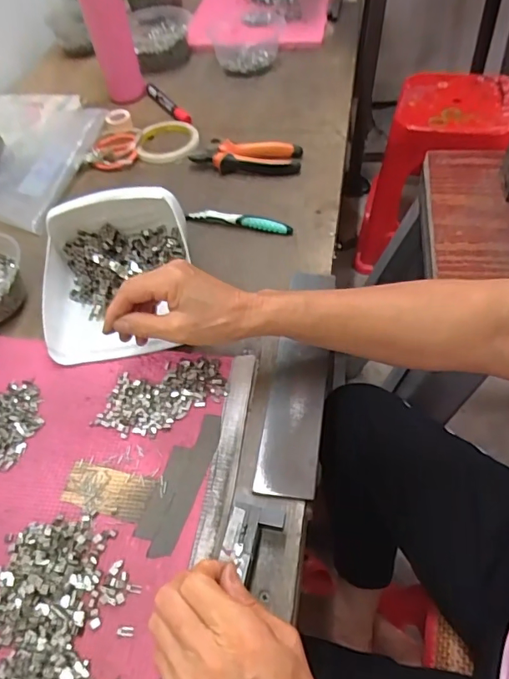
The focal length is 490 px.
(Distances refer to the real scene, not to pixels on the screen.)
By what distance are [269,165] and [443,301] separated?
13.91 inches

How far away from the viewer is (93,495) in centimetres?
39.4

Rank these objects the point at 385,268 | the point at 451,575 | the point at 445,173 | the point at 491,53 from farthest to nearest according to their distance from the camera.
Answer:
1. the point at 491,53
2. the point at 385,268
3. the point at 445,173
4. the point at 451,575

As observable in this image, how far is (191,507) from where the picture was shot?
382 mm

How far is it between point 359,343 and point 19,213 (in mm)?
480

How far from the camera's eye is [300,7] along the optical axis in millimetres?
989

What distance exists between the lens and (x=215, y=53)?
85.4 centimetres

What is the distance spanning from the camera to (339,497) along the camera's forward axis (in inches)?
23.73

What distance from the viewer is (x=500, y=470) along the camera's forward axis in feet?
1.895

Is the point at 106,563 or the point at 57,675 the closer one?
the point at 57,675

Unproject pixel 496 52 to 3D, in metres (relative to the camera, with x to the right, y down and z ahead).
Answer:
(0.799, -0.951, 1.654)

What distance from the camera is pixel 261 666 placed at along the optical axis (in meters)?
0.264

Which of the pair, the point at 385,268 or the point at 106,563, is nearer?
the point at 106,563

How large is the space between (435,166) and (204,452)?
0.536m

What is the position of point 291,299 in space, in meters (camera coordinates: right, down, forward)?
(0.030, -0.033, 0.405)

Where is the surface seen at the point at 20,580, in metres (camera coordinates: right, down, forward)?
(-0.169, 0.174, 0.346)

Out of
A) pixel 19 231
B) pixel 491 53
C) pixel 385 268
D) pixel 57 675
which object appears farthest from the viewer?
pixel 491 53

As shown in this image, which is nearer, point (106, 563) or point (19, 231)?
point (106, 563)

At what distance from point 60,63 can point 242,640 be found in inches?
39.04

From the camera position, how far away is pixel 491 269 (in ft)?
1.878

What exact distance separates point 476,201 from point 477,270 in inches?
4.98

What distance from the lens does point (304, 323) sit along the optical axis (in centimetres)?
40.4

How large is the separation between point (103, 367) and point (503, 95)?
125.3cm
